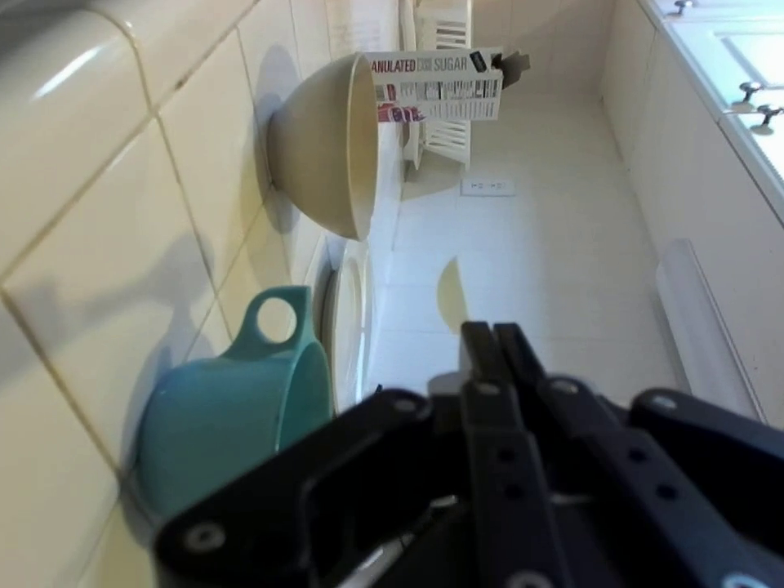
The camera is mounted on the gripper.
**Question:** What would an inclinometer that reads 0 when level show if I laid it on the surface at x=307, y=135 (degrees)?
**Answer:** 62 degrees

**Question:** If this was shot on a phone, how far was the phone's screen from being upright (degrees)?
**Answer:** 6 degrees

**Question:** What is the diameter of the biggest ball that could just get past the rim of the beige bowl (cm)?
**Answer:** 11.7 centimetres

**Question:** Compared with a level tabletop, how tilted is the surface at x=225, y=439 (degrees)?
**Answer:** 77 degrees

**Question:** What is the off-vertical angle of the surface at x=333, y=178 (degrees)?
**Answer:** 20 degrees

